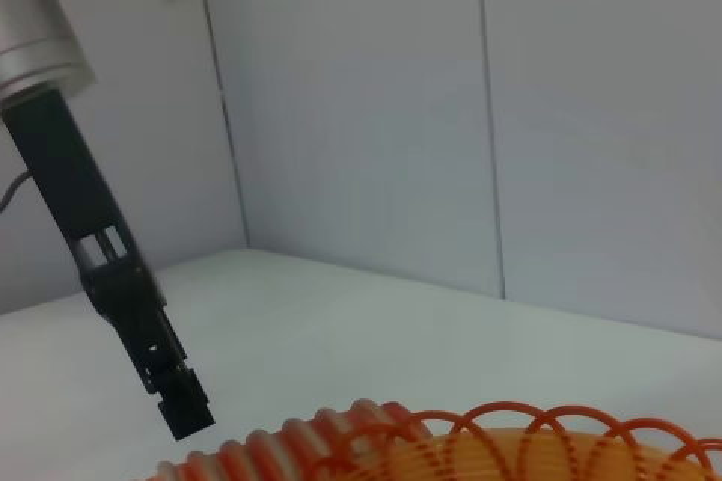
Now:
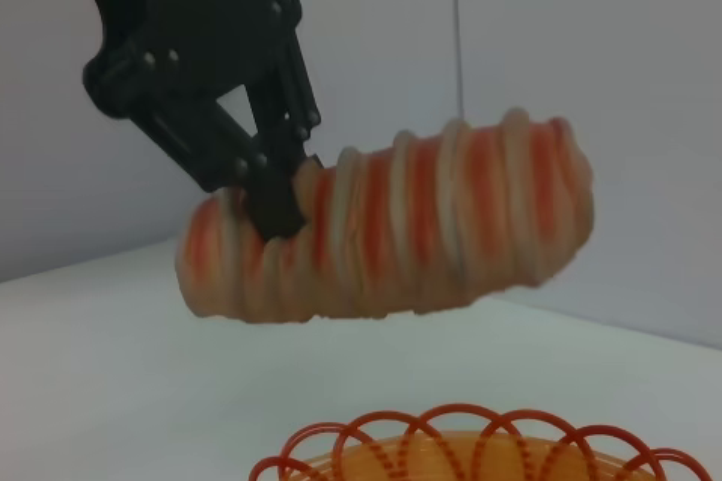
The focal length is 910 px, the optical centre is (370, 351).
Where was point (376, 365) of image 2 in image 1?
[413, 371]
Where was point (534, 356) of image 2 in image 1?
[569, 358]
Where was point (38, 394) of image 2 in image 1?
[85, 406]
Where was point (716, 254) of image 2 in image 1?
out of view
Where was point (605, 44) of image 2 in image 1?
[632, 50]
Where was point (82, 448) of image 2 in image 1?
[132, 457]
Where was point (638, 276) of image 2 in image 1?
[670, 277]
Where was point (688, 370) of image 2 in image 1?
out of view
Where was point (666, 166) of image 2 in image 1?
[697, 167]
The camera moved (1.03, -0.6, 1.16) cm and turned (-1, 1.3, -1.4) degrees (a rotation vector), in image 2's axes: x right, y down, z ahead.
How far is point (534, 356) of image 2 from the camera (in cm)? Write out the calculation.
In image 1: (569, 358)
Lens distortion: small
Without the rotation = (569, 358) rotated by (1, -1.3, 1.4) degrees = (547, 347)
Shift in x = 547 − 534 = 13 px
Pixels from centre = 547 − 370 = 177 px
Depth = (focal length × move right − pixels from centre × move ahead) ÷ shift = (910 × 1.03 − 177 × 1.16) ÷ 13 = (937.3 − 205.32) ÷ 13 = 731.98 ÷ 13 = 56.3 cm
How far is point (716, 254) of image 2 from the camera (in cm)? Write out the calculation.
In image 1: out of view, so can't triangulate
Depth ≈ 52.5 cm
